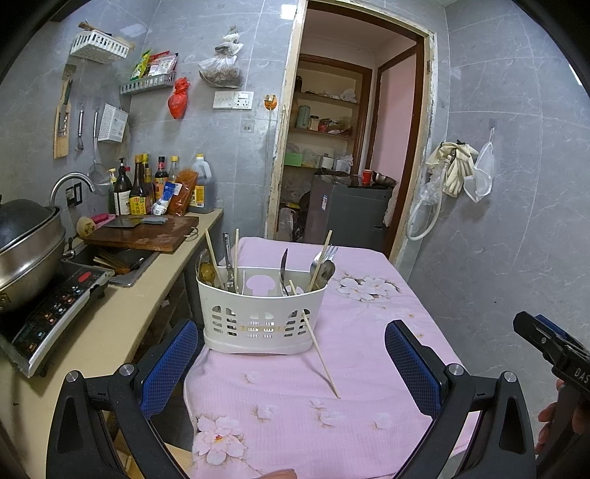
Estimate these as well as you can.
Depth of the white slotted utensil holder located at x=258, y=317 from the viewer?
0.307 m
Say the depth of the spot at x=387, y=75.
1.429 m
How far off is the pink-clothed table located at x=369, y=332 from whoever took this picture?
0.419 m
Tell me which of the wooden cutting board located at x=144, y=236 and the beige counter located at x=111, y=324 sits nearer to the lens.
the beige counter
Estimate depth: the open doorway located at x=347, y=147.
2.144 m
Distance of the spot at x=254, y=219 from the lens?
1.054 m
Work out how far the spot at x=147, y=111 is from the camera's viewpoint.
0.747 m
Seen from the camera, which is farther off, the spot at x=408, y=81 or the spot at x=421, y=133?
the spot at x=408, y=81
